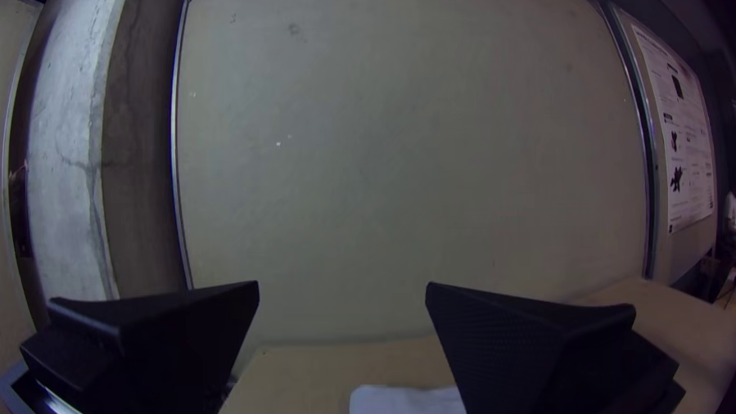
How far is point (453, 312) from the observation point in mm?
85

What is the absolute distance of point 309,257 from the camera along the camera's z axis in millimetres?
607

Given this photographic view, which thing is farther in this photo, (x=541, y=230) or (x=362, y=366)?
(x=541, y=230)

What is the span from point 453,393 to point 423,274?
0.31 meters

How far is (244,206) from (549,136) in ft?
2.56

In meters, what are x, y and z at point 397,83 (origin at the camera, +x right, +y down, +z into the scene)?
(0.071, -0.280, 0.596)

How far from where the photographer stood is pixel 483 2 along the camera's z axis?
592mm

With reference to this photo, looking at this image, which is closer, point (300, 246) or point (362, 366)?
point (362, 366)

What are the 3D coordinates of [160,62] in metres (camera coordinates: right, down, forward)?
(-0.546, -0.403, 0.537)

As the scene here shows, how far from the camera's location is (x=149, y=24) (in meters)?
0.46

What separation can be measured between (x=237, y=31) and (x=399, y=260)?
0.70m

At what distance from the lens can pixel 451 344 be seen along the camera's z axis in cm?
8.5

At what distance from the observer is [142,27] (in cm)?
44.3

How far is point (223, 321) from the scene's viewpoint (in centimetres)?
6.9

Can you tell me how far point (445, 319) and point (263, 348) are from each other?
619 millimetres

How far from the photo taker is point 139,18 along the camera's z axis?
42.3cm

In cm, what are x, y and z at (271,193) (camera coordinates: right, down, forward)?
(-21.0, -3.1, 59.6)

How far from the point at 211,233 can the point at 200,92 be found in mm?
357

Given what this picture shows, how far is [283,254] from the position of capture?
604 millimetres

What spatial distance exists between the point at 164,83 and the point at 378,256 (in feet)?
2.37
